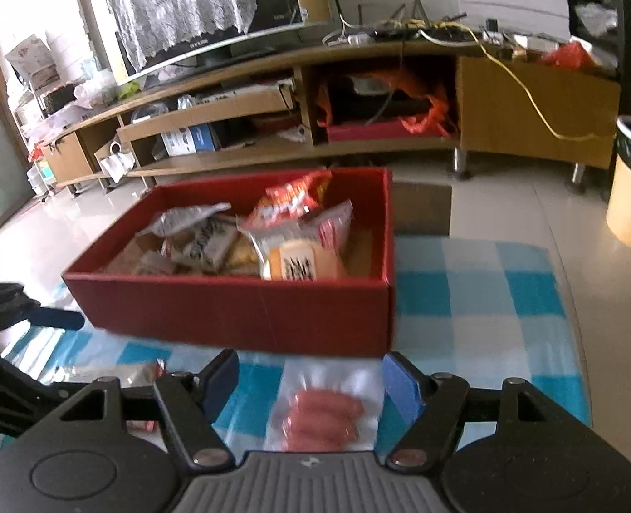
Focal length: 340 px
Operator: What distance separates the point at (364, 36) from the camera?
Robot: 28.8 inches
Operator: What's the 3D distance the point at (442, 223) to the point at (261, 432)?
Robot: 11.1 inches
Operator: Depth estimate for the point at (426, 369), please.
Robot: 8.2 inches
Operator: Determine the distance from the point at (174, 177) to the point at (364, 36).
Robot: 34.6 inches
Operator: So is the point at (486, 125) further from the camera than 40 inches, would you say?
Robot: No
